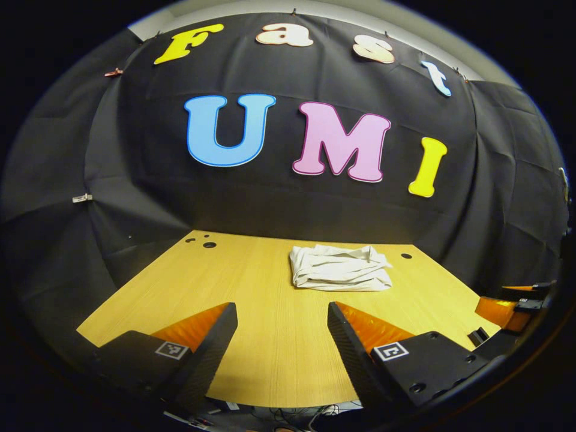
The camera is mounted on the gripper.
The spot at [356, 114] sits 56.4cm from the camera.
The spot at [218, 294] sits 44.2cm from the camera.
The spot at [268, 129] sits 58.9cm from the camera.
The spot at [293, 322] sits 38.5cm from the camera.
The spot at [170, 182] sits 66.3cm from the camera.
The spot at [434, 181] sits 66.6cm from the camera.
